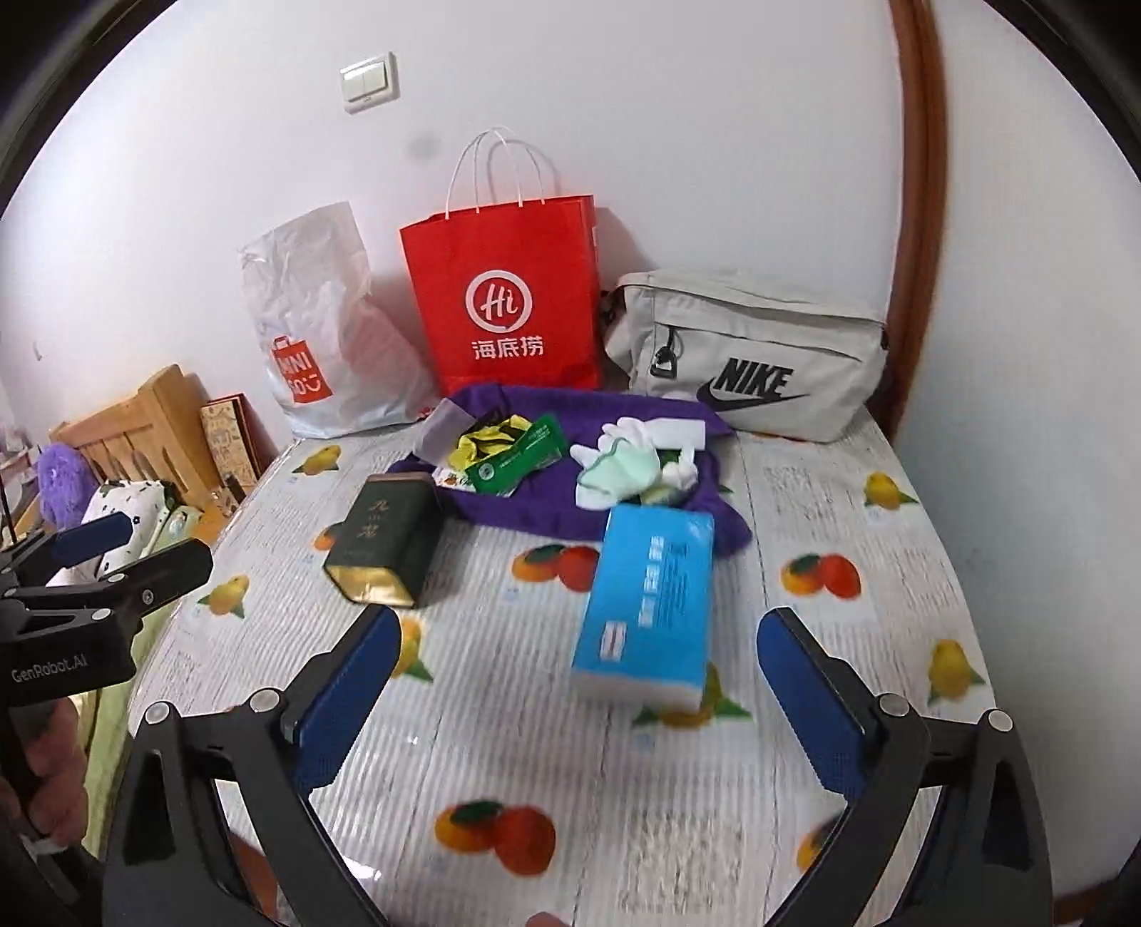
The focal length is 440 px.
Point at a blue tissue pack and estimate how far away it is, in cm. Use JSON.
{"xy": [643, 642], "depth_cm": 26.9}
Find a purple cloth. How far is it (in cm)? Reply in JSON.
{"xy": [540, 506], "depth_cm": 40.3}
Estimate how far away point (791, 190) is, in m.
0.464
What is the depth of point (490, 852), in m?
0.209
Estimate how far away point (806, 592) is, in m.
0.345
